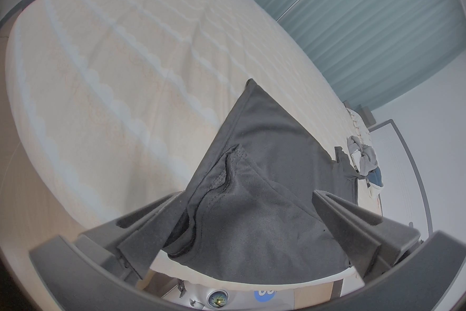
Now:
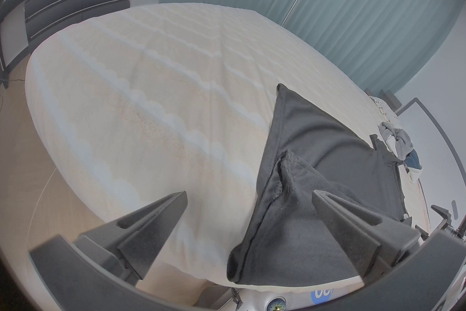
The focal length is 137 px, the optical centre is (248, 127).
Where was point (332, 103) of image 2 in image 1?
[303, 109]
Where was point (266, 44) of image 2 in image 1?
[249, 36]
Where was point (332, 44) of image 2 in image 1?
[322, 50]
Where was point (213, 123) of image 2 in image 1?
[158, 114]
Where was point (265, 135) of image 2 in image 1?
[213, 134]
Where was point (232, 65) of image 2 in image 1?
[200, 53]
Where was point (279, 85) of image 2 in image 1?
[249, 80]
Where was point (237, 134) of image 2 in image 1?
[182, 129]
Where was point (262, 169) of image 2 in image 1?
[199, 169]
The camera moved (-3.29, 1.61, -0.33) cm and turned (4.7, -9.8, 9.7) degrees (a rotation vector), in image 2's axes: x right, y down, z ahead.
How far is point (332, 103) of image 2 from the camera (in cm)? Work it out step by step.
Same point in image 1: (303, 109)
Lens distortion: too large to triangulate
Estimated depth ≈ 36.9 cm
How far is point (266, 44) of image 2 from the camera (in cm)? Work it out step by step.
Same point in image 1: (249, 36)
Lens distortion: too large to triangulate
Estimated depth ≈ 40.9 cm
